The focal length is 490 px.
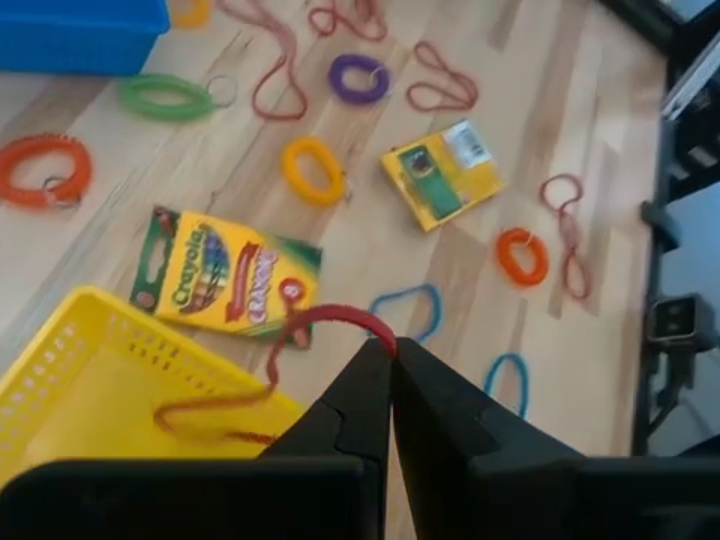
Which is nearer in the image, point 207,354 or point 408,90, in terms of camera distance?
point 207,354

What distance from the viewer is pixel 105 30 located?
271 millimetres

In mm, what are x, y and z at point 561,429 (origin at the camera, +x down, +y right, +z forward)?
(129, 162, 393)

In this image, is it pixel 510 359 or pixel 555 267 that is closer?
pixel 510 359

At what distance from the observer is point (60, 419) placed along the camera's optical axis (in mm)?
248

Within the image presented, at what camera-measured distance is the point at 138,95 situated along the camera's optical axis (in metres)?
0.325

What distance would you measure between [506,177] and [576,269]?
0.109 metres

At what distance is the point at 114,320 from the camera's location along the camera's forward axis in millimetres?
238

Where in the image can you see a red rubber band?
(335, 312)

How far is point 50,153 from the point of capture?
0.948 feet

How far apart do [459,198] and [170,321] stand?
0.248m

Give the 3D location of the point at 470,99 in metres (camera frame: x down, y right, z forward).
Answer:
(-0.164, 0.106, 0.471)

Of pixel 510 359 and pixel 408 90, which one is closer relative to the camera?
pixel 510 359

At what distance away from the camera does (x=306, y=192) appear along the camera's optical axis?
0.355m

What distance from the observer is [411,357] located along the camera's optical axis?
0.306 feet

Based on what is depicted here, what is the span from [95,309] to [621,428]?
419mm

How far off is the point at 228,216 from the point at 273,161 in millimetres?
58

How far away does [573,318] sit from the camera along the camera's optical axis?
43.7 cm
